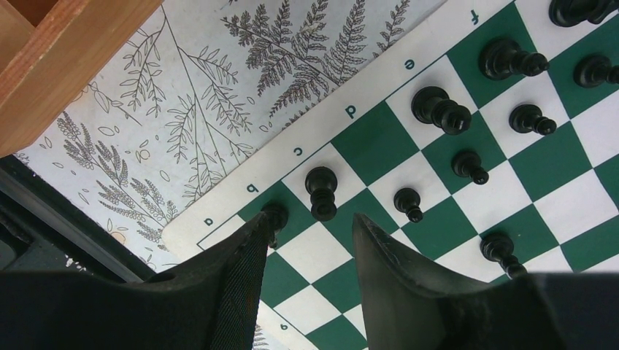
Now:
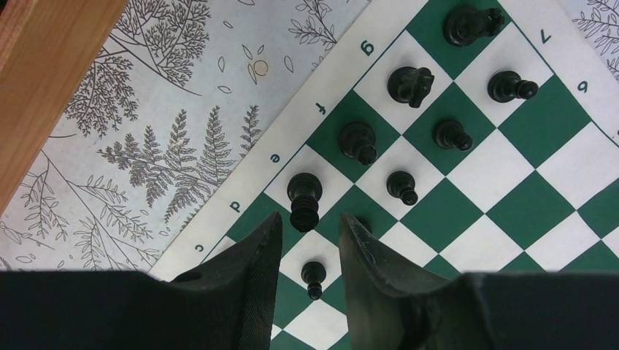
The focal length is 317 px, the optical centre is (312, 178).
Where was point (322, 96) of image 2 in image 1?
[479, 4]
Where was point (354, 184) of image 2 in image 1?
[478, 110]
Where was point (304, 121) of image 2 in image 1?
[451, 28]
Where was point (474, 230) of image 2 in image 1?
[578, 184]
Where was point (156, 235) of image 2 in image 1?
[255, 129]
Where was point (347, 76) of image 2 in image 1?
out of view
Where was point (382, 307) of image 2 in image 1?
on the gripper
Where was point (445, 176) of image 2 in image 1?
[571, 119]
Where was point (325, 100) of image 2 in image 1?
[481, 8]
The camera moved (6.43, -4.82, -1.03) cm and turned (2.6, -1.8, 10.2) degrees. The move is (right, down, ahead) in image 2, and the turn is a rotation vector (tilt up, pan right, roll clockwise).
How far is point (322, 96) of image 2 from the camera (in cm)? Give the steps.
Match in image 1: (479, 4)
Lens distortion: small
Without the rotation = (479, 4) rotated by (-2.6, 1.8, -10.2) degrees = (455, -7)
Disparity in x = 455 - 322 = 133 px
Pixels from centre = 455 - 312 = 143 px
Depth = (focal length × move right - pixels from centre × move ahead) / disparity = (317 × 6.43 - 143 × (-1.03)) / 133 = (2038.31 - (-147.29)) / 133 = 2185.6 / 133 = 16.4 cm
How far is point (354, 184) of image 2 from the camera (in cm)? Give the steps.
Match in image 1: (478, 110)
Lens distortion: small
Without the rotation = (478, 110) rotated by (-2.6, 1.8, -10.2) degrees = (475, 95)
Disparity in x = 475 - 354 = 121 px
Pixels from centre = 475 - 312 = 163 px
Depth = (focal length × move right - pixels from centre × move ahead) / disparity = (317 × 6.43 - 163 × (-1.03)) / 121 = (2038.31 - (-167.89)) / 121 = 2206.2 / 121 = 18.2 cm
